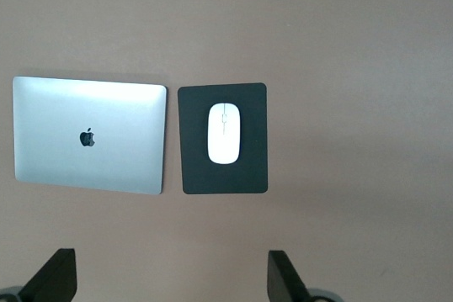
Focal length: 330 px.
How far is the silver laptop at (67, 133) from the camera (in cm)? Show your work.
Real span ≈ 30.5 cm
Endpoints: (14, 130), (163, 140)
Span in pixels = √((163 − 14)² + (140 − 130)²) = 149 px
Depth = focal length × real span / span in pixels = 330 × 30.5 / 149 = 67.6 cm
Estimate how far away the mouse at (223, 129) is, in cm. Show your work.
Real span ≈ 11.2 cm
Endpoints: (223, 103), (223, 163)
Span in pixels = 163 − 103 = 60 px
Depth = focal length × real span / span in pixels = 330 × 11.2 / 60 = 61.6 cm
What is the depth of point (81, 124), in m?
0.632
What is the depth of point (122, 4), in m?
0.601
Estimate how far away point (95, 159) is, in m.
0.640
